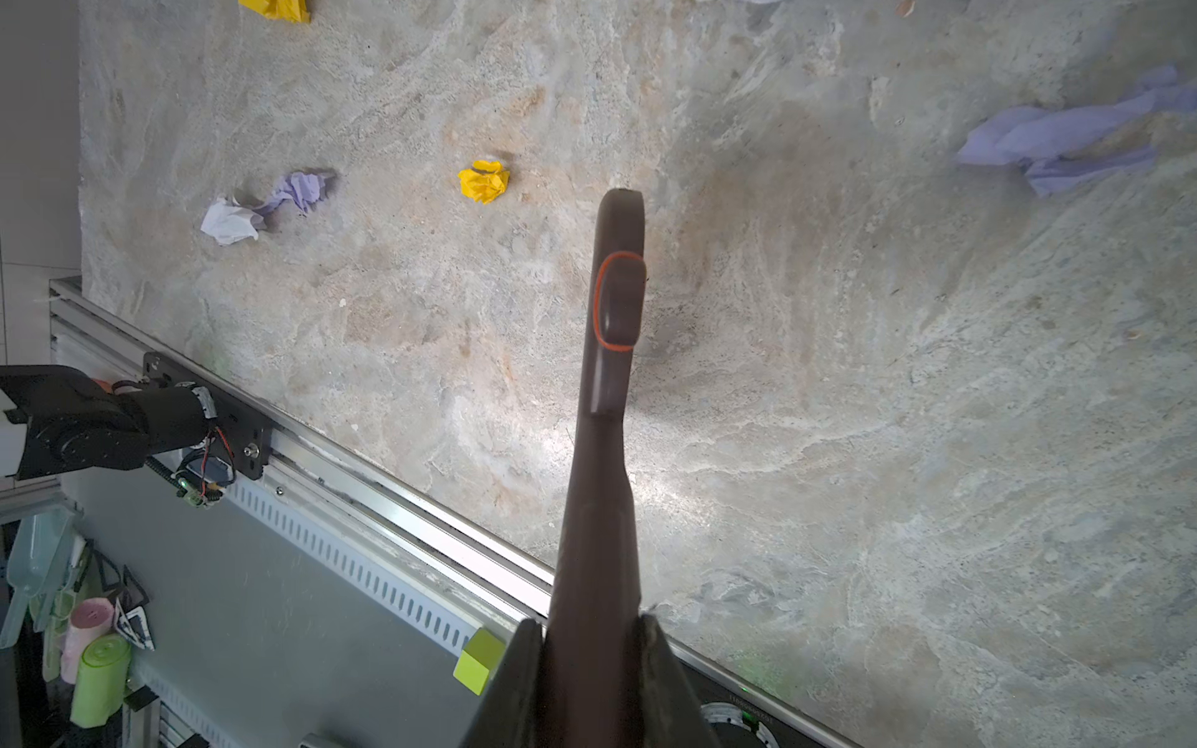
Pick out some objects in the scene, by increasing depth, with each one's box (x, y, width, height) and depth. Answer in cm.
purple crumpled paper: [956, 65, 241, 131]; 20.1 cm
yellow crumpled paper: [459, 160, 51, 44]; 30.9 cm
purple crumpled paper: [252, 171, 80, 45]; 36.3 cm
yellow-green block: [453, 629, 53, 66]; 36.4 cm
white crumpled paper: [200, 198, 65, 48]; 39.1 cm
green plastic bag roll: [70, 634, 62, 94]; 58.6 cm

